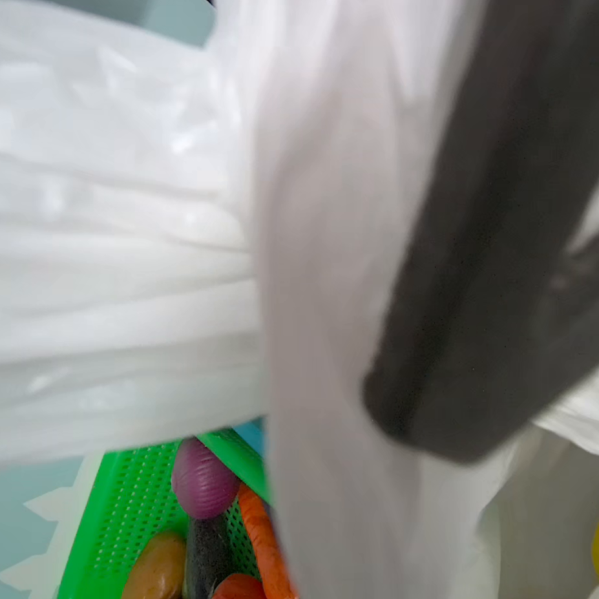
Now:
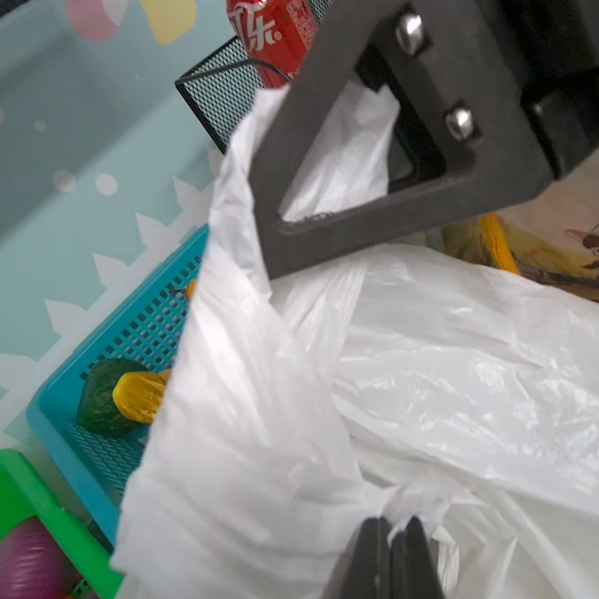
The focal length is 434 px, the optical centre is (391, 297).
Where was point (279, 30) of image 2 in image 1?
out of view
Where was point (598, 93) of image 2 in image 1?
moved
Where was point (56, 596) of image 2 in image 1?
[232, 489]
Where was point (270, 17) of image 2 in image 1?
out of view
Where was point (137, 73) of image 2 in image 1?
out of view
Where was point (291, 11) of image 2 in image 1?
out of view
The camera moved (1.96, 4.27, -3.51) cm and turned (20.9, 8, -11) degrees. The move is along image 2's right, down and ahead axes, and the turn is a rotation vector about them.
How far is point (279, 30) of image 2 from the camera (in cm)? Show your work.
In image 1: out of view, so can't triangulate
Estimated depth ≈ 35.3 cm
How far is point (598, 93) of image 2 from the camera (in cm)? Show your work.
In image 1: it moved, so can't triangulate
Estimated depth ≈ 10.2 cm
